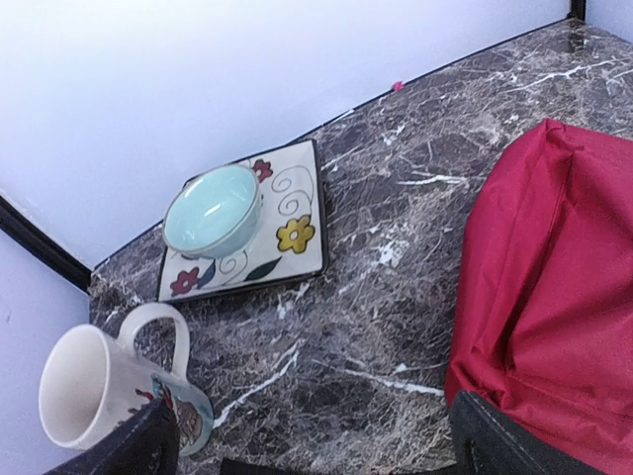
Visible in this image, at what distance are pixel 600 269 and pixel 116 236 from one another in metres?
0.62

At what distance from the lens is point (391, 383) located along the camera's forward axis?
0.25 metres

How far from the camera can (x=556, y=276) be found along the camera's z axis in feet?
0.65

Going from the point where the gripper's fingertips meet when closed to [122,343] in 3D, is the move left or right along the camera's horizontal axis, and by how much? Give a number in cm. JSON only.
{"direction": "left", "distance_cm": 13.3}

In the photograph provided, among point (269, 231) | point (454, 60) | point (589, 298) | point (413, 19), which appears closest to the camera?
point (589, 298)

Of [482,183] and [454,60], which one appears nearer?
[482,183]

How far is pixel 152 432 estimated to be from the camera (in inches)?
2.99

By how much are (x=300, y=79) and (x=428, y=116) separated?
7.47 inches

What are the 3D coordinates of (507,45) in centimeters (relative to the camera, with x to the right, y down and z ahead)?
(36.5, -35.3, 47.4)

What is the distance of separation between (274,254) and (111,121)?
0.954ft

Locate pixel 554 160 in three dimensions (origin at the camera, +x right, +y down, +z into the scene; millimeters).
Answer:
(249, -78, 273)

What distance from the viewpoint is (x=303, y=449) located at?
0.24 m

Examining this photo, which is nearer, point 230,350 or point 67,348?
point 67,348

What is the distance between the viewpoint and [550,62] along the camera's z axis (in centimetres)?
41.1

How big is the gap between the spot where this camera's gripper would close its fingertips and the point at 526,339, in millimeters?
171

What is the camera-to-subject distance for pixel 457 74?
1.507 ft

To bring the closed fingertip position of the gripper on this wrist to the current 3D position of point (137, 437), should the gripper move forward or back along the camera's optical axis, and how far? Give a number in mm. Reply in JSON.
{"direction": "back", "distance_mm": 24}

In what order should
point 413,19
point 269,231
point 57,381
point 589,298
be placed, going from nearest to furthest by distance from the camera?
point 589,298 → point 57,381 → point 269,231 → point 413,19

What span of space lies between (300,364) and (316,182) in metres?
0.20

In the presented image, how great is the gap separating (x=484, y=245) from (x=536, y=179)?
0.355 feet

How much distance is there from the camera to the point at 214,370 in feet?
1.02

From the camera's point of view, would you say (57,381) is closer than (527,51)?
Yes

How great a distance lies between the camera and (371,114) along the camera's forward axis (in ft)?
1.52

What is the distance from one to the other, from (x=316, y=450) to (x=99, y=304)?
0.38m

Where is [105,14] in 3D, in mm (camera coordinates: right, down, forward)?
(-243, -269, 294)

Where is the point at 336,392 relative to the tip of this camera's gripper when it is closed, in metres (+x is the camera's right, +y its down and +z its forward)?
(0.022, 0.073, 0.169)

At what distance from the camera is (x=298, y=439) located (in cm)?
24.7
